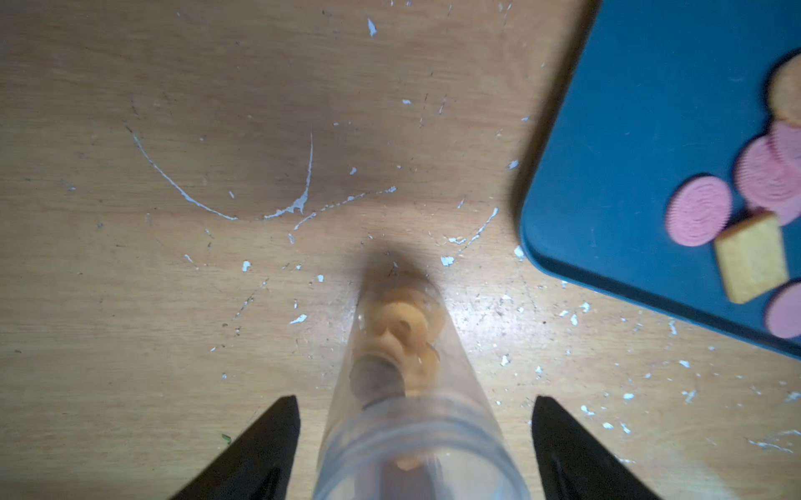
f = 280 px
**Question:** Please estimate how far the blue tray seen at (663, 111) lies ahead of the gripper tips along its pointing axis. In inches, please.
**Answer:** 4.9 in forward.

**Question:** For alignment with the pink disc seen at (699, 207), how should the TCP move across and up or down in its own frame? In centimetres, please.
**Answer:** Aligning the claw with the pink disc seen at (699, 207) in the end effector's frame takes 18.9 cm right and 3.1 cm up.

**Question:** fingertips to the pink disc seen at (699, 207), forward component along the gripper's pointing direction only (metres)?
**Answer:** The pink disc seen at (699, 207) is 0.114 m ahead.

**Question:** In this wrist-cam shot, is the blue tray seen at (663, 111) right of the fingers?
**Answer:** yes

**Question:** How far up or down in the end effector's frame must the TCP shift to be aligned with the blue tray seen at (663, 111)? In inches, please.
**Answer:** The up/down move of the end effector in its own frame that lines it up with the blue tray seen at (663, 111) is 3.3 in up.

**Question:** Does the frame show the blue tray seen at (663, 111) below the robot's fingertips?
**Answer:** No.

